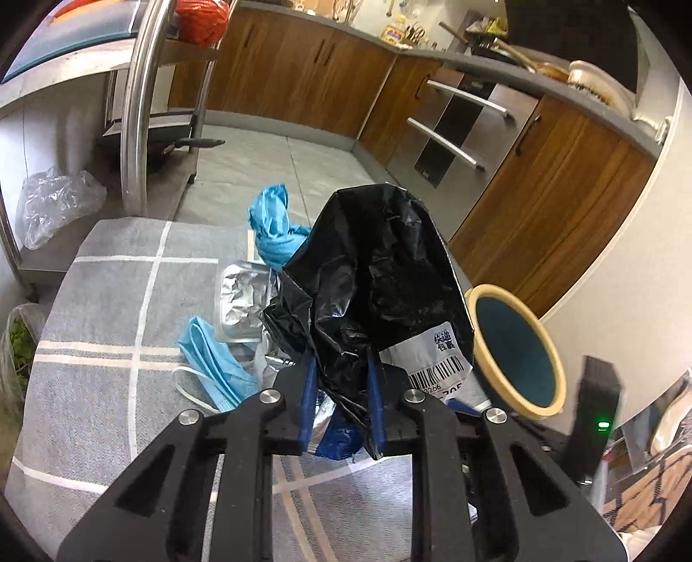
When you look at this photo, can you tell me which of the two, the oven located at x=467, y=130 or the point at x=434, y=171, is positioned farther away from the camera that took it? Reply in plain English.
Of the oven located at x=467, y=130 and the point at x=434, y=171, the one farther from the camera is the point at x=434, y=171.
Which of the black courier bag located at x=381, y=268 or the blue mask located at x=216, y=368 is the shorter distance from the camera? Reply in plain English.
Comparing the black courier bag located at x=381, y=268 and the blue mask located at x=216, y=368, the smaller distance from the camera belongs to the black courier bag.
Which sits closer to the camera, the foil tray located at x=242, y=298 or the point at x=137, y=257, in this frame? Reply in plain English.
Of the foil tray located at x=242, y=298 and the point at x=137, y=257, the shallower in depth is the foil tray located at x=242, y=298.
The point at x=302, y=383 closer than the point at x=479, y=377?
yes
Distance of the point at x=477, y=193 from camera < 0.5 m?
no
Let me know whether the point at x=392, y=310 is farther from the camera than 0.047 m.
yes
